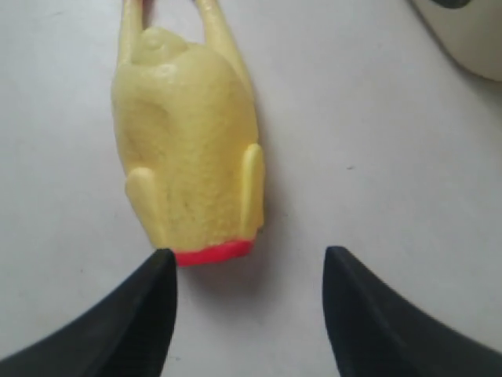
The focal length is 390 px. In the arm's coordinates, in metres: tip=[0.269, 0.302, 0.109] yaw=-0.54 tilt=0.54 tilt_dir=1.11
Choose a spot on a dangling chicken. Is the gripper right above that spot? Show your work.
Dangling chicken: pixel (190, 153)
Going straight down, the gripper lands at: (254, 258)
Offset right in the image ≈ -0.031 m
Offset up in the image ≈ 0.052 m
Image right, in the arm's axes = (cos(yaw), sin(yaw)) = (cos(-0.54), sin(-0.54)) = (0.858, -0.514)
Image up, in the arm's axes = (-sin(yaw), cos(yaw)) = (0.514, 0.858)
Move = offset right · image right + offset up · image up = -0.031 · (0.858, -0.514) + 0.052 · (0.514, 0.858) = (0.000, 0.061) m
New position = tip + move = (0.269, 0.302) + (0.000, 0.061) = (0.269, 0.363) m
Length of the move = √(0.000² + 0.061²) = 0.061 m
Lined up (within 0.02 m)? 0.061 ≥ 0.02, so no
